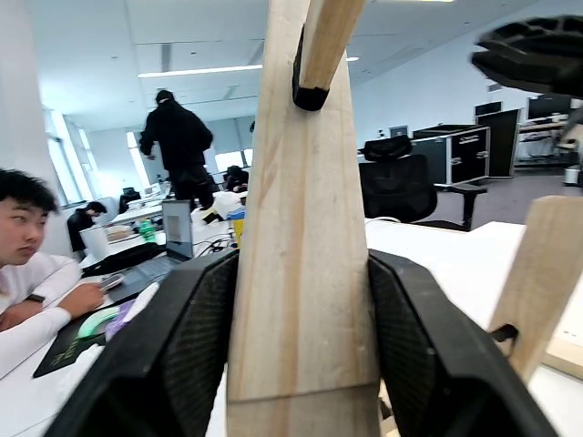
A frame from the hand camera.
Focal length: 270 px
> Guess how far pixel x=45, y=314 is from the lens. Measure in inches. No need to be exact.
Approx. 27 in.
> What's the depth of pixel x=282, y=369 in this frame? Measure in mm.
Approx. 71 mm.
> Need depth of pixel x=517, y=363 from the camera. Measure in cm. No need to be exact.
Approx. 20 cm.
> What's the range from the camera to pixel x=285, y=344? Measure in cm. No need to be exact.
Approx. 7 cm.
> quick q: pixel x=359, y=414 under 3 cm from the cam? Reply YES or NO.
NO.
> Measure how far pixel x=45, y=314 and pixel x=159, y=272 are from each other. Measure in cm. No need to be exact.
Approx. 33 cm.
